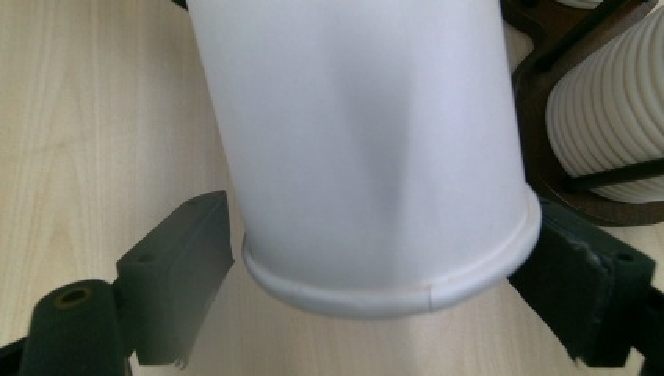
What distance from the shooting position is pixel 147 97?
0.584 feet

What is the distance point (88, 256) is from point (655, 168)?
23.9cm

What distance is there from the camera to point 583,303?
0.215ft

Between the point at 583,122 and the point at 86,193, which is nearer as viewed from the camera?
the point at 583,122

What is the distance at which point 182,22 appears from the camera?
0.187 m

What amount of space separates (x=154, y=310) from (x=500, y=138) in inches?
2.70

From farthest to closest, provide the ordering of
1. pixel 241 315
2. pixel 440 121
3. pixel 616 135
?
1. pixel 241 315
2. pixel 616 135
3. pixel 440 121

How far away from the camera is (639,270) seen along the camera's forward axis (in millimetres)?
60

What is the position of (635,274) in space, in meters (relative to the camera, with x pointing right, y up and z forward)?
(0.055, -0.015, 0.060)

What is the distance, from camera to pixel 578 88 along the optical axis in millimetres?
150

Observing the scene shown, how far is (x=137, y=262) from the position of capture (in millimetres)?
60

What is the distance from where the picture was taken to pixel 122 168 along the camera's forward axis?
0.170 meters

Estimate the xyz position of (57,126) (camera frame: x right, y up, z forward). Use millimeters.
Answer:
(-141, 32, 173)

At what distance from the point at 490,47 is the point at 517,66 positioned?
6.14 inches

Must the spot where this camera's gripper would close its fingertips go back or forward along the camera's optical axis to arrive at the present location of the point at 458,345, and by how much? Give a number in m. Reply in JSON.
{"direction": "forward", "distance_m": 0.047}

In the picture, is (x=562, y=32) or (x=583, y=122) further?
(x=562, y=32)

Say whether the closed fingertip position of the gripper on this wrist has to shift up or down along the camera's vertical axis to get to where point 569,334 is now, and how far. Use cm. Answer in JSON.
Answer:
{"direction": "down", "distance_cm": 2.2}

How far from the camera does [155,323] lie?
6.2cm

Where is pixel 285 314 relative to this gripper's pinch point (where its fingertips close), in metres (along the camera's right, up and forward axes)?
(-0.030, -0.051, 0.048)

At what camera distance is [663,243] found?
0.171 meters

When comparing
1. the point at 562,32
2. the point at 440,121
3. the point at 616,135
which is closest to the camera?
the point at 440,121

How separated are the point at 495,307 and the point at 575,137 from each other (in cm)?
8.7

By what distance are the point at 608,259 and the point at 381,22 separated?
0.190 ft

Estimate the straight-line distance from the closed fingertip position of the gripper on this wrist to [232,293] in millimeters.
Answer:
85

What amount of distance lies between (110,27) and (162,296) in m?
0.188

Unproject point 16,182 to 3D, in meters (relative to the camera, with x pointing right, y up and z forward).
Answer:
(-0.156, 0.003, 0.168)
